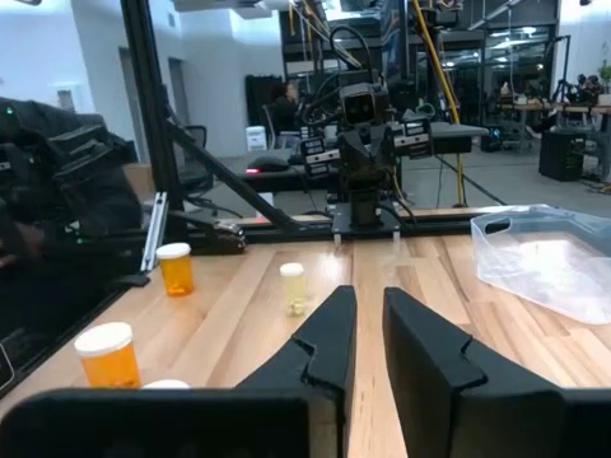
Along the approach axis, how far is the round white cap near (290, 269) ahead of the jaws?
(A) 35.4 centimeters (B) 60.8 centimeters (C) 104.5 centimeters (D) 179.7 centimeters
Answer: (A) 35.4 centimeters
Lateral shift needed to align the end effector with the round white cap near (290, 269)?
(A) 6.3 centimeters to the left (B) 6.3 centimeters to the right
Answer: (A) 6.3 centimeters to the left
